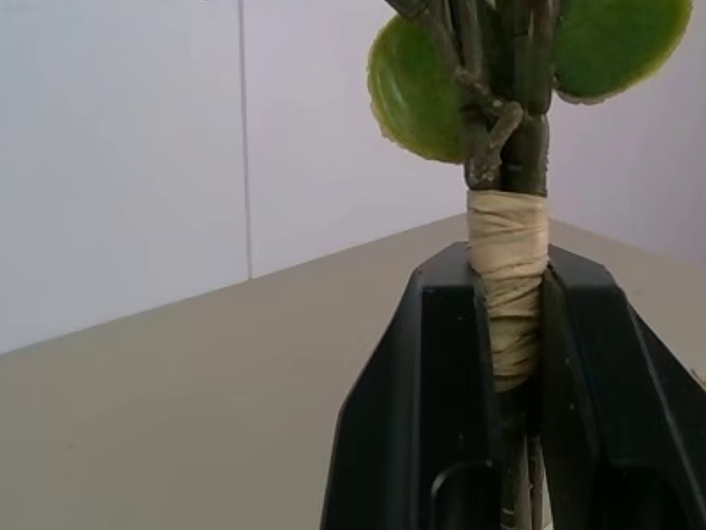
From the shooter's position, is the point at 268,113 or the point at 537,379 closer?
the point at 537,379

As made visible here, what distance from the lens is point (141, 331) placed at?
0.627 meters

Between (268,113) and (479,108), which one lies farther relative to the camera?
(268,113)

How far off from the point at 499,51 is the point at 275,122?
611 mm

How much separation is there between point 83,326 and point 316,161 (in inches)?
10.59

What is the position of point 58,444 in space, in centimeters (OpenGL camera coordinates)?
(-19.2, -11.8, -48.8)

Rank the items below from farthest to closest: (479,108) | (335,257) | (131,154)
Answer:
(335,257) → (131,154) → (479,108)

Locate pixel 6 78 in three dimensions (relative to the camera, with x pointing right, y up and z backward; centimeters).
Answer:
(-24.7, 13.5, -51.5)

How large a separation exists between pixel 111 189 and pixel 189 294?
135mm

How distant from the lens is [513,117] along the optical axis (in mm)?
79

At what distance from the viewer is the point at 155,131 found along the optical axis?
0.600m

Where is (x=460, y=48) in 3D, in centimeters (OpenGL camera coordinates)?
(1.4, 2.7, -8.5)

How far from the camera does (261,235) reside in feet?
2.336

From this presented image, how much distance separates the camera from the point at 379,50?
95 mm

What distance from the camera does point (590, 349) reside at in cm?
7.0

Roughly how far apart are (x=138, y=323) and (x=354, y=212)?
265mm

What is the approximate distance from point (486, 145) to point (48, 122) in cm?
53.1

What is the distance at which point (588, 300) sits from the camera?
7.7 cm

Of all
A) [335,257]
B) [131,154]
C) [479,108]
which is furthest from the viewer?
[335,257]

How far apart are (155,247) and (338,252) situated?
0.221 metres

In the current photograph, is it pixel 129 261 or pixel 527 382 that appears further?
pixel 129 261

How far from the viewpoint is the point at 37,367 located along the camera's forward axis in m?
0.573

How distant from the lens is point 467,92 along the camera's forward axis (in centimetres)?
8.3
